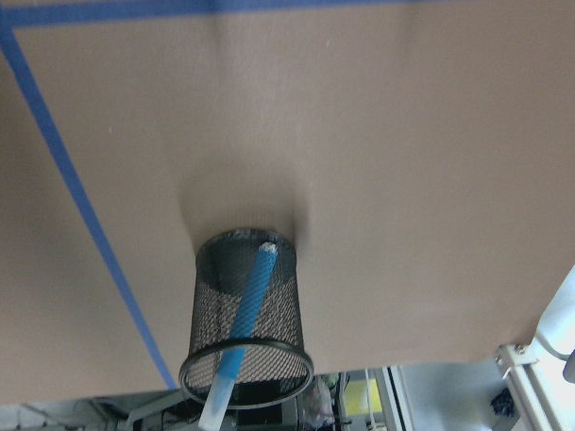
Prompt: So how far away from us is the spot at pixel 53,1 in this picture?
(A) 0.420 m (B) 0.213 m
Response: B

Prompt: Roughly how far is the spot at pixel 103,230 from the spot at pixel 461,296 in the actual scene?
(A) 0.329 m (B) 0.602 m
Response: A

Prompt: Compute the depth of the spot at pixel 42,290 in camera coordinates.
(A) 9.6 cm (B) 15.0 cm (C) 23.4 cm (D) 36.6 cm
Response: D

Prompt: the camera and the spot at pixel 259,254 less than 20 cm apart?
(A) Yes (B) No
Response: B

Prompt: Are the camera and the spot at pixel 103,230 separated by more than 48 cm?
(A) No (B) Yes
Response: A

